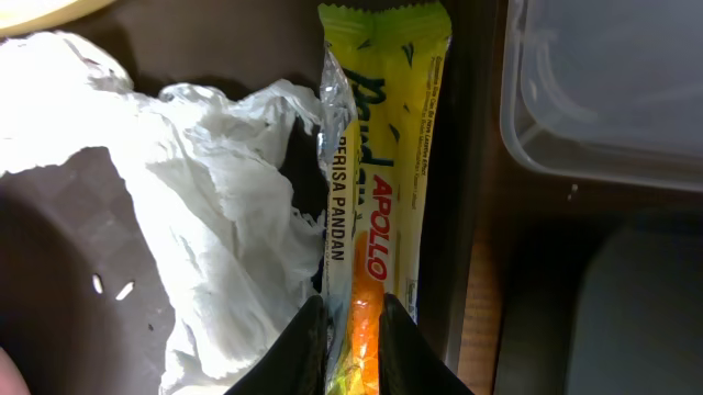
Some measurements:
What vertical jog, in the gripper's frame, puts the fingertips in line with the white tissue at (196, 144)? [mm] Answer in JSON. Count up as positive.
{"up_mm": 44}
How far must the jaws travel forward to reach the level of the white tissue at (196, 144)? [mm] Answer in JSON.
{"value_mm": 22}
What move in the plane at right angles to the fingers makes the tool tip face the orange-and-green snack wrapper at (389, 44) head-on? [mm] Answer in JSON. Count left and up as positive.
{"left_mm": -12, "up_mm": 68}
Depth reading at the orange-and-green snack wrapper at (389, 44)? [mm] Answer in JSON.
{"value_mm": 101}
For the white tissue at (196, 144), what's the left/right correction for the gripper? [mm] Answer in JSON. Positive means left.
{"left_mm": 41}
